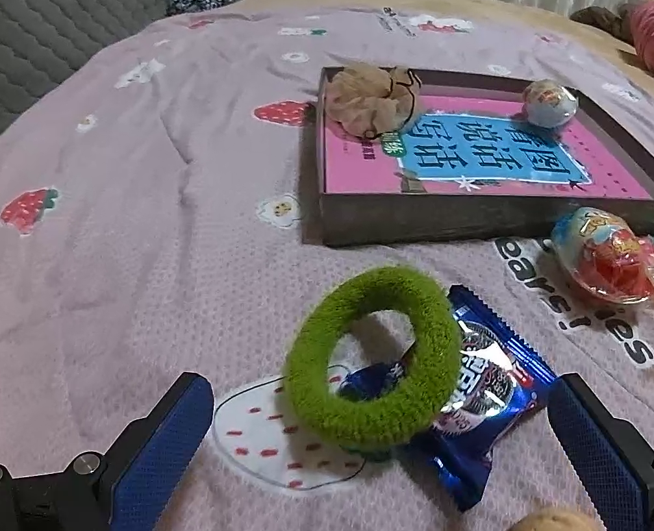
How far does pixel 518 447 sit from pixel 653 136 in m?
0.467

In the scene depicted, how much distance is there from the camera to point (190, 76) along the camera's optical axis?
0.440 m

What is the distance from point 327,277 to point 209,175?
0.135 metres

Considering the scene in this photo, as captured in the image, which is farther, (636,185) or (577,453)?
(636,185)

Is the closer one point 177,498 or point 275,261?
point 177,498

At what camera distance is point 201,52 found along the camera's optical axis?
508 mm

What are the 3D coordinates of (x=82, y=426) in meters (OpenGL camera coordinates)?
(-0.111, -0.070, -0.143)

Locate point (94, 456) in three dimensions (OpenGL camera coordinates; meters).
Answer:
(-0.053, -0.041, -0.070)

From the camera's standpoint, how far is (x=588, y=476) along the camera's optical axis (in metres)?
0.073

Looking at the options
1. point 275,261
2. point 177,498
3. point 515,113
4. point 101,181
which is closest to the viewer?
point 177,498

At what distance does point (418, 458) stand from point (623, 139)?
37.7cm

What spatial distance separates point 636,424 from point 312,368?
150 millimetres

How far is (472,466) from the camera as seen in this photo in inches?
5.06

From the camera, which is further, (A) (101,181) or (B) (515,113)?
(B) (515,113)

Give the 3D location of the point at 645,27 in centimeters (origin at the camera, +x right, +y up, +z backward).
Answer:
(76.9, 60.6, -62.7)

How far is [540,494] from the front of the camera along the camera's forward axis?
123 mm

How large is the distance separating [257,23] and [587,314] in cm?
68.7

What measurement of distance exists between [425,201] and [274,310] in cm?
10.6

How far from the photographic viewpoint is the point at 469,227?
0.238m

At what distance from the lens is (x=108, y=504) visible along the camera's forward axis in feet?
0.194

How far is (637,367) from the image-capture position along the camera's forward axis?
0.513ft

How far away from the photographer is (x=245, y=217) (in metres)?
0.254

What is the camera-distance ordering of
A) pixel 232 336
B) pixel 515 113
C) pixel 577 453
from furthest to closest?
pixel 515 113
pixel 232 336
pixel 577 453
